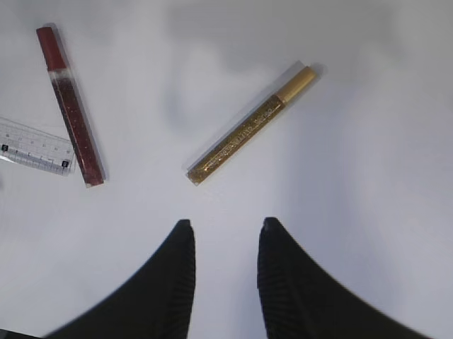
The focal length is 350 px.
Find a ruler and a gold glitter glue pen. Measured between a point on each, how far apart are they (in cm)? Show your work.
Ruler: at (27, 146), depth ≈ 29.8 cm
Gold glitter glue pen: at (279, 100), depth ≈ 27.1 cm
Offset in the image plane ≈ 21.3 cm
Depth offset = 29.8 − 27.1 = 2.7 cm
Straight-line distance = √(offset in the image plane² + depth offset²) = √(21.3² + 2.7²) = 21.5 cm
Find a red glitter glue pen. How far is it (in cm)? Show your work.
Position in the image: (60, 75)
Edges: (45, 27), (95, 185)
Size in the image = √((95 − 45)² + (185 − 27)²) = 166 px
True size ≈ 13.1 cm
Distance from the camera = focal length × true size / size in the image = 350 × 13.1 / 166 = 27.6 cm
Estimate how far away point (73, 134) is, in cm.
28.6
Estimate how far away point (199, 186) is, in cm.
30.0
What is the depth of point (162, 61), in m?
0.280
